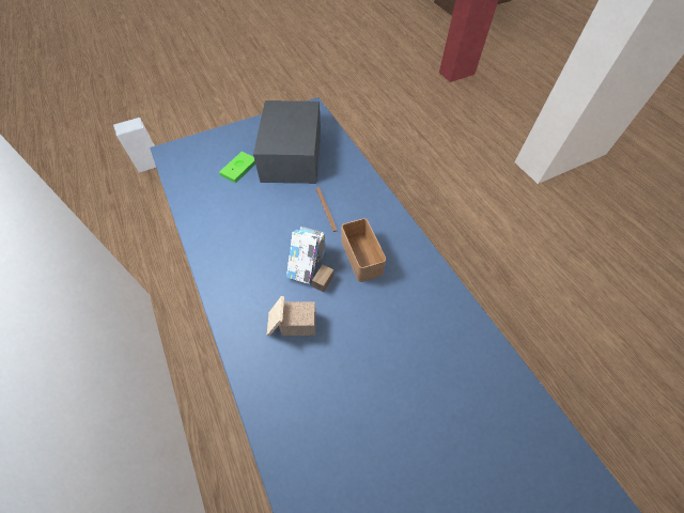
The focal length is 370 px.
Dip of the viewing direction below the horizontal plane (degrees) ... 57°
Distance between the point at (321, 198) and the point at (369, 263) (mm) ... 221 mm
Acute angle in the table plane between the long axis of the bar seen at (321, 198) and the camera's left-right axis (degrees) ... 71°
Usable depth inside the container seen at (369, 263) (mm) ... 57 mm
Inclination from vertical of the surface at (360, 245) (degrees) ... 90°
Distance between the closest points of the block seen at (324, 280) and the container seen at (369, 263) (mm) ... 46 mm
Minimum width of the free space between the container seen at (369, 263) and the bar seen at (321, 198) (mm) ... 29 mm
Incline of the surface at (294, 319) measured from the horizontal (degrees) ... 0°
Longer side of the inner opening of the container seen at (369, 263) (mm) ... 117 mm
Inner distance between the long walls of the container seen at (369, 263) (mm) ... 57 mm
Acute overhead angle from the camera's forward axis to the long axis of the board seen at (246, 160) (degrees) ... 31°
